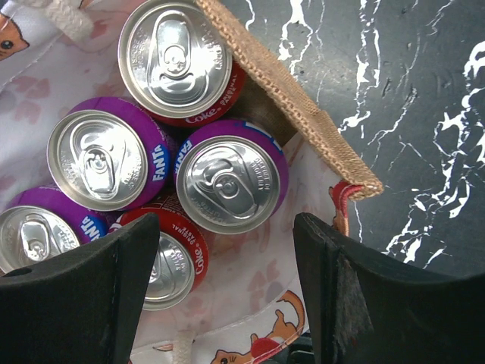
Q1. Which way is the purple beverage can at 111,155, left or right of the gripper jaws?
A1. left

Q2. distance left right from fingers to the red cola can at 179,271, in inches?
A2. left: 1.1 in

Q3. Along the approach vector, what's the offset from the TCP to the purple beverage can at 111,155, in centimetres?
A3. about 2.7 cm

